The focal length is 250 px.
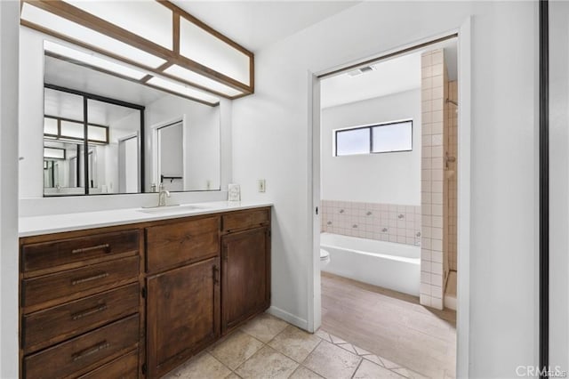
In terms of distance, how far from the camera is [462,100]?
1.33 metres

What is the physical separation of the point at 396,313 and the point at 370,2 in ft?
8.00

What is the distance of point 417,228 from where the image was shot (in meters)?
3.34

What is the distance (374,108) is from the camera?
146 inches

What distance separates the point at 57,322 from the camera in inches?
41.1

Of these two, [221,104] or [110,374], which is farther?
[221,104]

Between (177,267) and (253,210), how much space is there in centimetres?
72

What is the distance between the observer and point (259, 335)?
6.10ft

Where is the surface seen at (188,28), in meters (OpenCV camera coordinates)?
(-0.71, -1.19, 1.84)

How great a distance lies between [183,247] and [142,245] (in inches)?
9.6

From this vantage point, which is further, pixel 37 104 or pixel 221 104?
pixel 221 104

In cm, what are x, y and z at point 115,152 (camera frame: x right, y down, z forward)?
(-120, -26, 177)

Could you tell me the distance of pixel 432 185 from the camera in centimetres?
239

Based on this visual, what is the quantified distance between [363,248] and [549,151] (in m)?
2.86

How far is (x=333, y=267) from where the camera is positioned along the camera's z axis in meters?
3.12

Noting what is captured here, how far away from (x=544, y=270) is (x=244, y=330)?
183cm

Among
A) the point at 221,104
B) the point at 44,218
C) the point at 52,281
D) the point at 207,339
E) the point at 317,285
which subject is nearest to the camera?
the point at 52,281

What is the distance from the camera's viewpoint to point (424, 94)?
2463 mm

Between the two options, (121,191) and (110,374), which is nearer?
(110,374)

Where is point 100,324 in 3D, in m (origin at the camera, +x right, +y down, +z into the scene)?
(-0.87, 0.64, 1.17)

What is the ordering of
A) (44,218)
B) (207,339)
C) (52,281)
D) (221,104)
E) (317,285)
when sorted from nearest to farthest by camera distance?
(52,281) < (44,218) < (207,339) < (317,285) < (221,104)

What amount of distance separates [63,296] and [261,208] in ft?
4.31

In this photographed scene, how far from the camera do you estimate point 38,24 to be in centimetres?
136
